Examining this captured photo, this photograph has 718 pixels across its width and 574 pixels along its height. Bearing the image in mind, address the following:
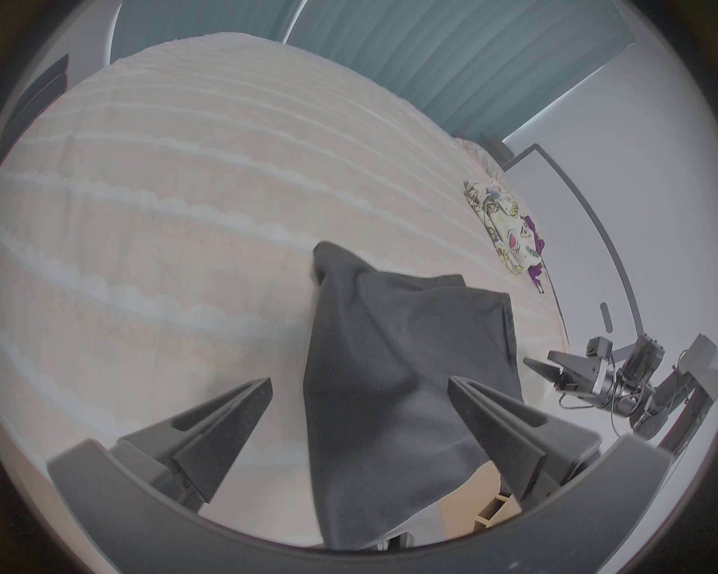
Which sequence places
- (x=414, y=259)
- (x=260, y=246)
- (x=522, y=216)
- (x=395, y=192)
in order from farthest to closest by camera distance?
(x=522, y=216), (x=395, y=192), (x=414, y=259), (x=260, y=246)

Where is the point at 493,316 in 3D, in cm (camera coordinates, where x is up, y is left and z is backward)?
(-4.2, -19.4, -24.0)

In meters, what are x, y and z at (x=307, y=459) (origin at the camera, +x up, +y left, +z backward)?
(-0.107, 0.031, -0.093)

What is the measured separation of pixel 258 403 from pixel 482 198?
60.5cm

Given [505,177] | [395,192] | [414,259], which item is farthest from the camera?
[505,177]

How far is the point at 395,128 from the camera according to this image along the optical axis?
419mm

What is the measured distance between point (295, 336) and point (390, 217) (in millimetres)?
182

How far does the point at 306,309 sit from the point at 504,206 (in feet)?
1.91

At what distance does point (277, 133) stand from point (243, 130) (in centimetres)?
4.2

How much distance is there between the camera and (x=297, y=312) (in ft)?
0.43

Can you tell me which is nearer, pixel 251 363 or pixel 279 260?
pixel 251 363

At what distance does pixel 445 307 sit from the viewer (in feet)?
0.60

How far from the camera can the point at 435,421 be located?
0.13 m

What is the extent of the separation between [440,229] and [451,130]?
5.406ft

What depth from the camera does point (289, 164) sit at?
181 millimetres

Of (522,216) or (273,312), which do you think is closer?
(273,312)

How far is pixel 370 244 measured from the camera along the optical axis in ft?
0.64

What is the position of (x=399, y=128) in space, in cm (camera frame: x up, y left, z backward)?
(44.3, -11.8, -44.1)

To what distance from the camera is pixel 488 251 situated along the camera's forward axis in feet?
1.28

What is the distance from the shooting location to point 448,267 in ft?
0.85

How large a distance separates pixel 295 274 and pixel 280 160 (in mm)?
136

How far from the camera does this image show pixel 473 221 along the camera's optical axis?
409 millimetres

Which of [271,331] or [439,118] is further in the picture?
[439,118]
